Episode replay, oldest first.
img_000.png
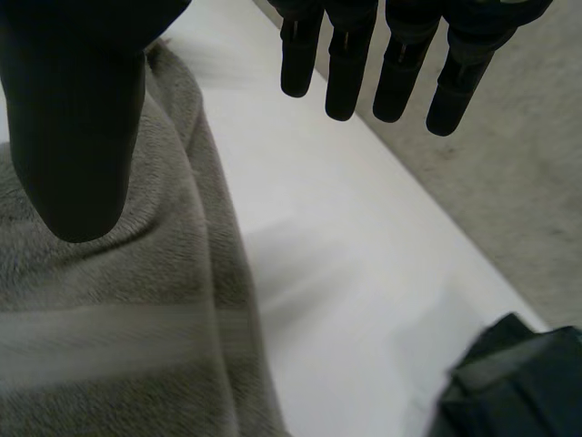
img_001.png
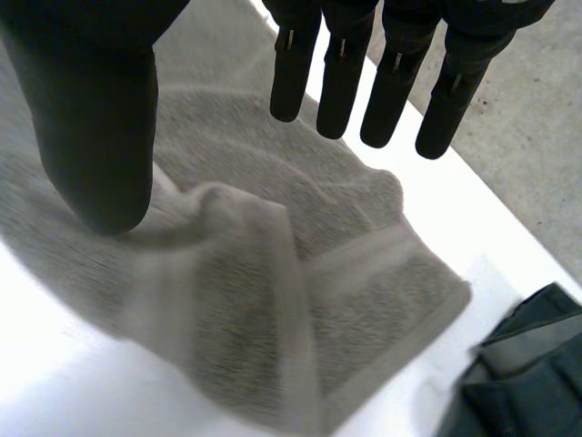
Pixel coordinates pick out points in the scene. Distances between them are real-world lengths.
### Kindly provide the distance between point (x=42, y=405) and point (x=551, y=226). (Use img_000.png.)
0.641 m

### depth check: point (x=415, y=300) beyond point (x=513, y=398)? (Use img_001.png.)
yes

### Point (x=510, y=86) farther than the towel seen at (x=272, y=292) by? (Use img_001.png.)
0.274 m

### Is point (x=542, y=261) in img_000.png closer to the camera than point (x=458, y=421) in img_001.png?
no

